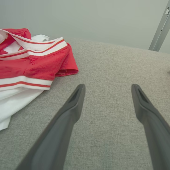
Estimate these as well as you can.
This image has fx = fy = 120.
Of the spot at pixel column 156, row 27 and the spot at pixel column 138, row 56, which sits deeper in the scene? spot at pixel column 156, row 27
I want to know how far the spot at pixel column 68, row 41 is from the camera. (Unit: centimeters) A rough figure will do. Leave out the unit. 40
How far is the spot at pixel column 1, row 31 from where the picture was taken (centimeters)? A rough figure will do. Leave out the unit. 27
Say which is nearer to the lens: the spot at pixel column 164, row 39 or the spot at pixel column 120, row 49. spot at pixel column 120, row 49
Distance of the spot at pixel column 111, row 54 from camera < 80 centimetres? yep
So how far is the spot at pixel column 111, row 54 from the spot at pixel column 156, row 27 (centimeters)? A rough figure will do. Leave out the unit. 52
